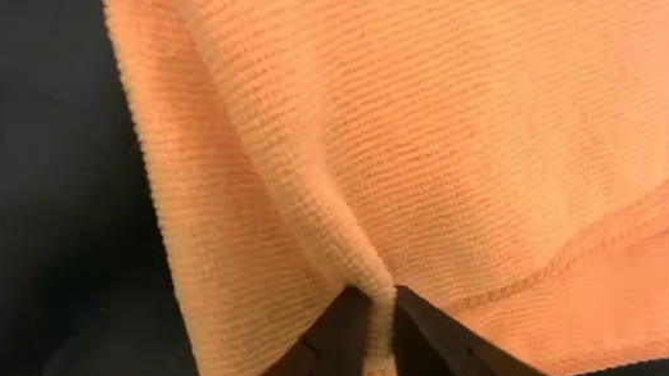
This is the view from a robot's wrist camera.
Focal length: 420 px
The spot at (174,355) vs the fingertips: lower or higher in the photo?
lower

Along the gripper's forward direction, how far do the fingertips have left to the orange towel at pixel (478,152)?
1.4 centimetres

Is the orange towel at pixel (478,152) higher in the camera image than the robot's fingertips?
yes

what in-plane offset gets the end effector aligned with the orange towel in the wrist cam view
right: 2.6 centimetres / up: 3.8 centimetres

